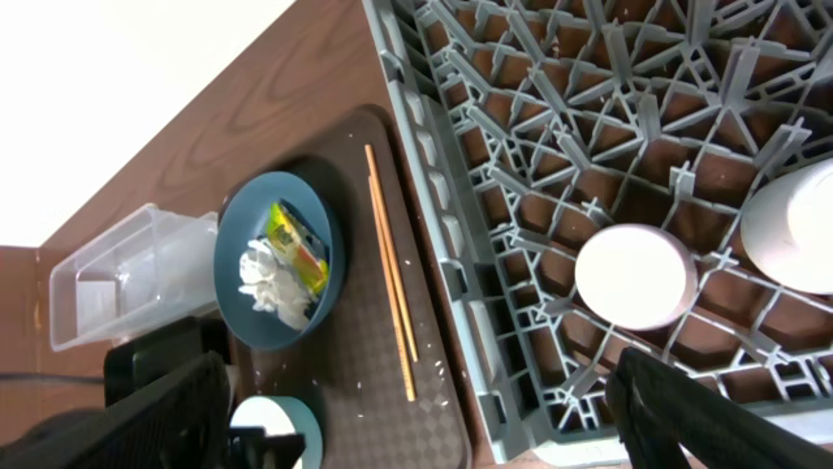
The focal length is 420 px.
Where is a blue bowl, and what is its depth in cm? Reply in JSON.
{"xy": [255, 326], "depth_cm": 50.7}
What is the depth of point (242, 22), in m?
0.577
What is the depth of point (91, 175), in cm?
78.9
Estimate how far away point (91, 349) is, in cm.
78.1
